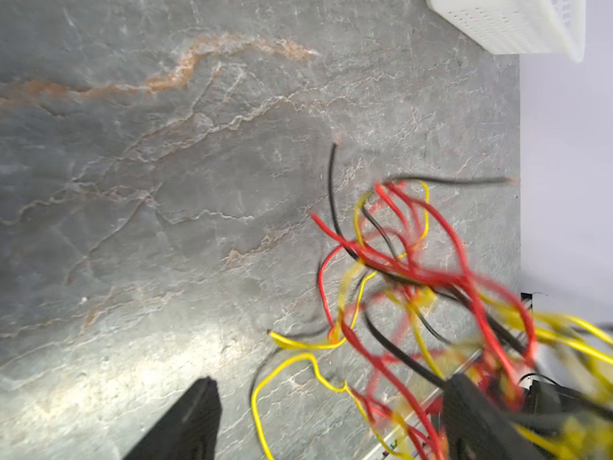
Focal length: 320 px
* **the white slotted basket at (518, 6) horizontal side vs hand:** right
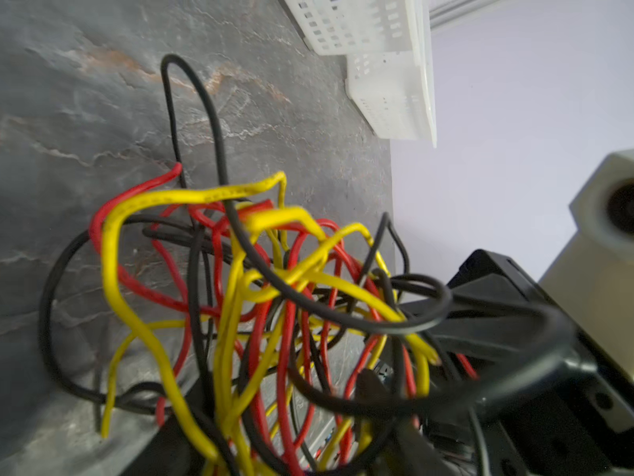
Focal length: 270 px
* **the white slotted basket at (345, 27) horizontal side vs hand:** right
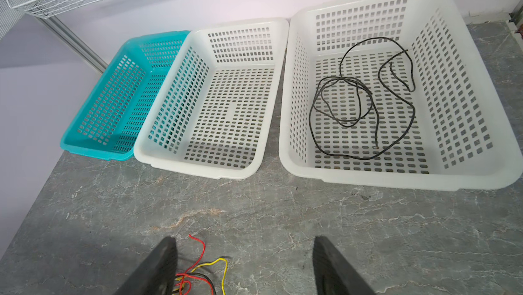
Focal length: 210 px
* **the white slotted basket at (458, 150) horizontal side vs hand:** right
